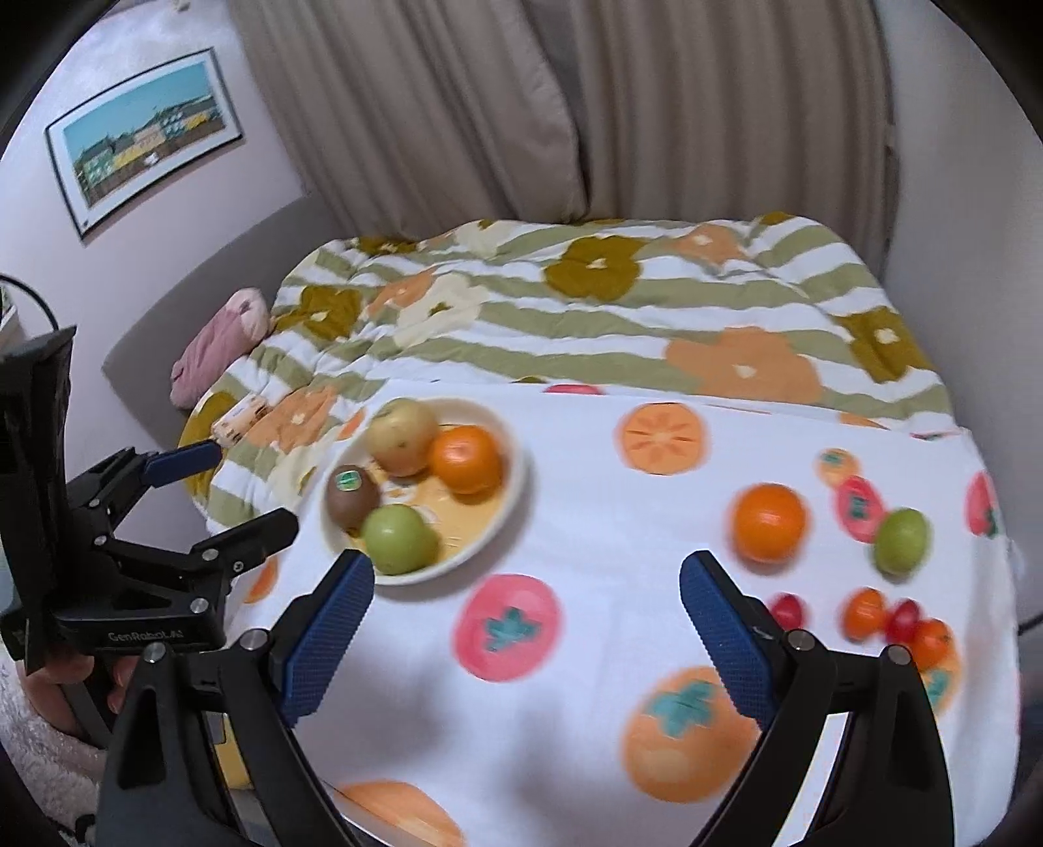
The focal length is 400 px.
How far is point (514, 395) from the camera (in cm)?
42.2
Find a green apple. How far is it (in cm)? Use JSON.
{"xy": [399, 539], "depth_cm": 27.4}
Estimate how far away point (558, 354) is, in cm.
74.4
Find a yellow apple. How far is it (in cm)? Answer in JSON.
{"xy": [401, 436], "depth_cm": 33.0}
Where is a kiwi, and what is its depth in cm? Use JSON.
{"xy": [352, 494], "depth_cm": 32.5}
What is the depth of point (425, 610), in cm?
28.3
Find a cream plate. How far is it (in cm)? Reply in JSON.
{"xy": [514, 482], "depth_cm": 30.2}
